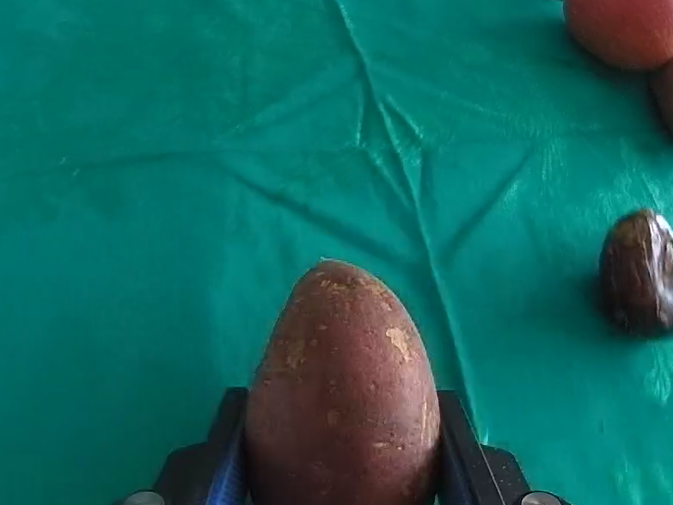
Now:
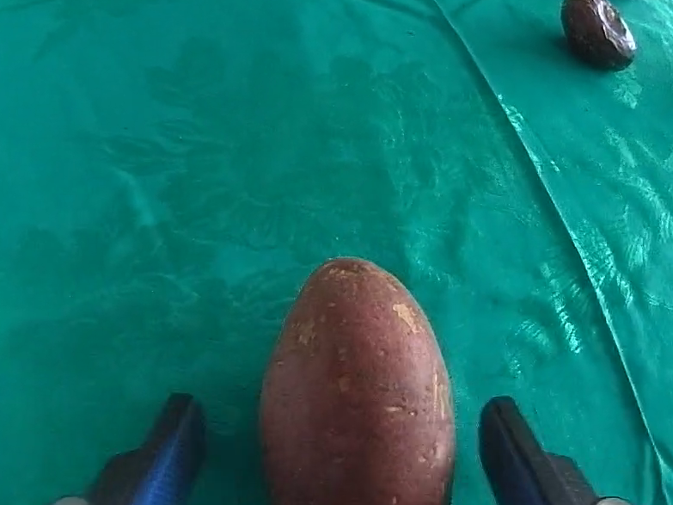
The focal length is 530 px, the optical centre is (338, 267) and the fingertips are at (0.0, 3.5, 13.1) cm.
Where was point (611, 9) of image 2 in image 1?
[669, 241]
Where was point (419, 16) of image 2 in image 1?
[392, 264]
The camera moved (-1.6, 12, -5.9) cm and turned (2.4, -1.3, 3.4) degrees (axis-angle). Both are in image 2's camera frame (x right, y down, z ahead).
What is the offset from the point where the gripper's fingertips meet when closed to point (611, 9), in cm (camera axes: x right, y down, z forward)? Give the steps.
Same point in image 1: (669, 241)
Lens distortion: too large to triangulate
Depth by eye ≈ 21.6 cm
Right of the camera ≈ 13.6 cm
Down from the camera ≈ -12.9 cm
From the fingertips = (right, down, depth) - fingertips = (13.6, -12.9, 21.6) - (0.0, 3.5, 13.1) = (13.6, -16.4, 8.5) cm
Between the fingers? no
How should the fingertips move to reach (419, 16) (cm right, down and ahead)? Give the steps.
Same point in image 1: (392, 264)
Lens distortion: too large to triangulate
Depth by eye ≈ 22.2 cm
Right of the camera ≈ 3.7 cm
Down from the camera ≈ -11.5 cm
From the fingertips = (right, down, depth) - fingertips = (3.7, -11.5, 22.2) - (0.0, 3.5, 13.1) = (3.7, -15.0, 9.1) cm
Between the fingers? no
